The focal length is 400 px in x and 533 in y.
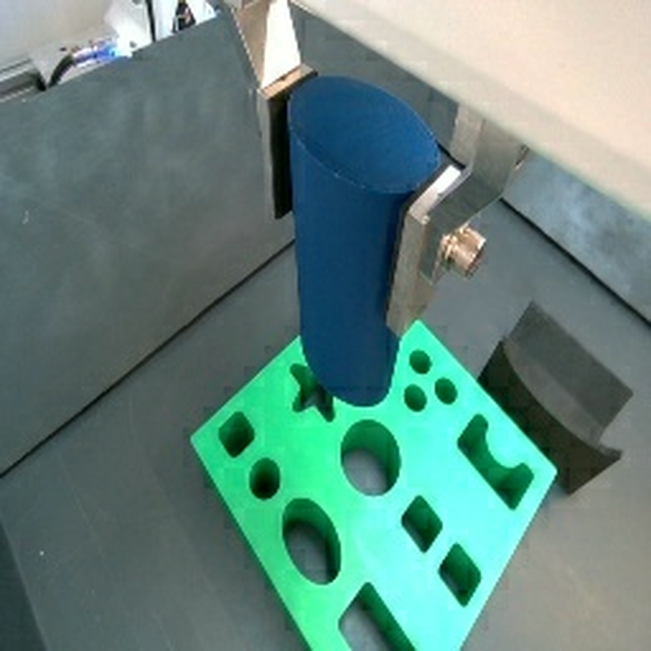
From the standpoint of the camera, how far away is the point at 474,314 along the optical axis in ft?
1.592

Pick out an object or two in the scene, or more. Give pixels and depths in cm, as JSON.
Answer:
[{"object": "green block", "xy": [255, 484], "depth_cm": 34.9}]

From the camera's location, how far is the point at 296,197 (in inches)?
5.60

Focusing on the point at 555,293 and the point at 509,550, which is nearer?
the point at 509,550

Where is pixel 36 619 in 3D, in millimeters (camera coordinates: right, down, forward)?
(-225, 175, 317)

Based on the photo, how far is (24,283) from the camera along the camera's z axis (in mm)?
349

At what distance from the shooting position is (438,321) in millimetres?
478

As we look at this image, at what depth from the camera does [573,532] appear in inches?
14.74

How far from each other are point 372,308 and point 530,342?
0.357 meters

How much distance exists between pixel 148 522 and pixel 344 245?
31.2cm

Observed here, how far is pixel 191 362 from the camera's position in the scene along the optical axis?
43.1 centimetres

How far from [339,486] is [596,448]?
0.226 m

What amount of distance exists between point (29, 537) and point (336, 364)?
33.3 centimetres

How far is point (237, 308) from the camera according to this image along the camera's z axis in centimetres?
46.7

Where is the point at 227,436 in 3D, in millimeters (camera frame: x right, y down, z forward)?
(-82, 74, 362)

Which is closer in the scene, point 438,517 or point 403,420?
point 438,517

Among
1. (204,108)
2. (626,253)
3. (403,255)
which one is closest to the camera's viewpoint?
(403,255)

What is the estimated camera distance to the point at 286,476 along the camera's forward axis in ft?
1.085
